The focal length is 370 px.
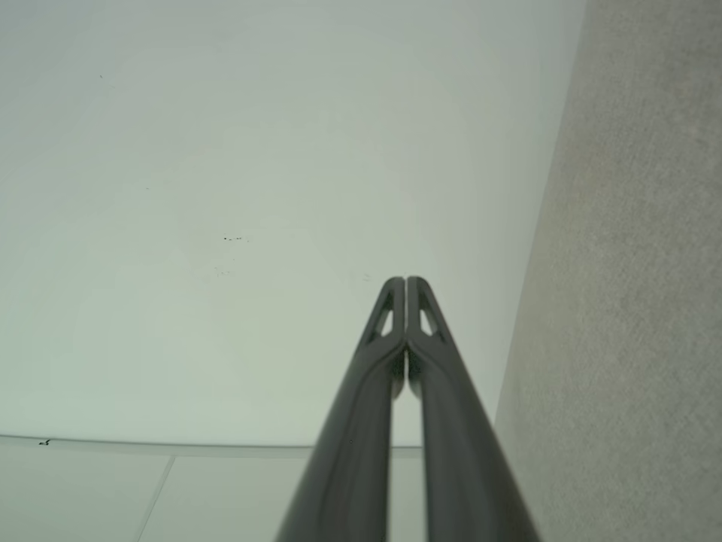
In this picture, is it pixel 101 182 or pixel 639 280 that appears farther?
pixel 101 182

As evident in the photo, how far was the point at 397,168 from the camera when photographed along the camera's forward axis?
1.716 ft

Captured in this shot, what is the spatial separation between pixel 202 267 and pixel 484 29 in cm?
54.2

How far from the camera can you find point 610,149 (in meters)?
0.22

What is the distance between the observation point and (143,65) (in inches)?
19.63

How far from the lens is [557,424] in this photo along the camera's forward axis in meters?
0.31

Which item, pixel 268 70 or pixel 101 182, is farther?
pixel 101 182

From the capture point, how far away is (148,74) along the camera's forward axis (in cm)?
50.4

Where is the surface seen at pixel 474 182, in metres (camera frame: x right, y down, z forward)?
(0.166, -0.130, 0.521)

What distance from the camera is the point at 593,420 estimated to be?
241 mm

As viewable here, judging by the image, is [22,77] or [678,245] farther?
[22,77]

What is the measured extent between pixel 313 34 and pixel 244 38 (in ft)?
0.29

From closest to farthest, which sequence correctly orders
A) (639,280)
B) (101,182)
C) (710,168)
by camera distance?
(710,168) < (639,280) < (101,182)

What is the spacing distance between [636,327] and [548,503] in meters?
0.23

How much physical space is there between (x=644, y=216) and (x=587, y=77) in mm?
136

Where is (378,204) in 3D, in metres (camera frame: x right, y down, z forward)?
(0.027, -0.101, 0.552)

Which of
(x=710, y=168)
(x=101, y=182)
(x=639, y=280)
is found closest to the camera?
(x=710, y=168)

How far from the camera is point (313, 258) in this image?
2.001 ft

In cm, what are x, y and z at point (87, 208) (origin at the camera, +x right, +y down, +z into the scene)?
(-42.1, -9.6, 60.6)

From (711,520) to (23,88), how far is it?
2.676 feet

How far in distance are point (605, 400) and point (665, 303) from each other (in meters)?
0.09

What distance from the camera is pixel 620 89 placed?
207 millimetres

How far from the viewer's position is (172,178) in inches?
22.43
